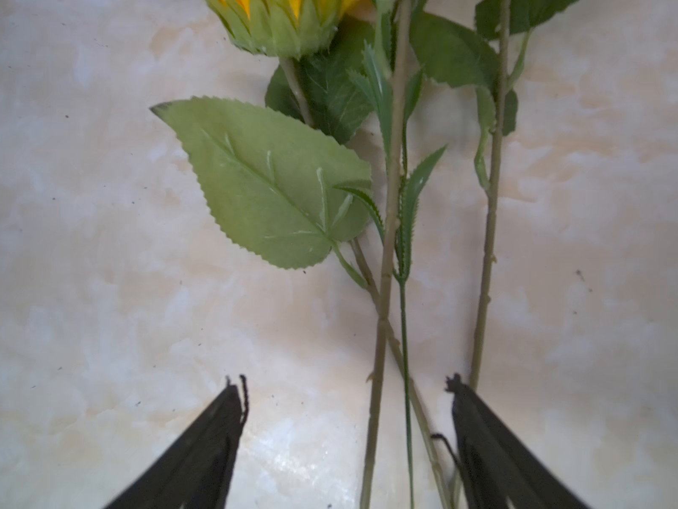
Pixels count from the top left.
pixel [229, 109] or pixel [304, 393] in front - pixel [229, 109]
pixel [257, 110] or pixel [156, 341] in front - pixel [257, 110]
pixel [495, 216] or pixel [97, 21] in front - pixel [495, 216]
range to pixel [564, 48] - 14 centimeters
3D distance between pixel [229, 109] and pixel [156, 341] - 12 centimeters
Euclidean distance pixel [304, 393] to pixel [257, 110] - 12 centimeters
